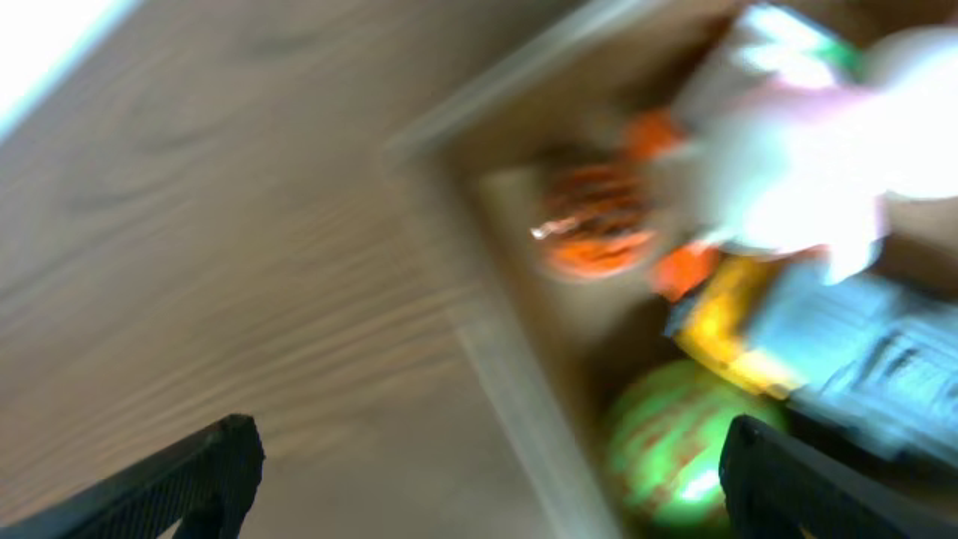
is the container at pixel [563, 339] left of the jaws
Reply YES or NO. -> NO
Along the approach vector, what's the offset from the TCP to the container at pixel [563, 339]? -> 15.2 cm
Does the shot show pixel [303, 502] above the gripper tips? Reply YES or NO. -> NO
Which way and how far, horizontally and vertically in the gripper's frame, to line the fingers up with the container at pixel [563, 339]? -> right: 4.4 cm, then down: 7.9 cm
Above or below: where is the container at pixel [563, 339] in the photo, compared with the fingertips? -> above
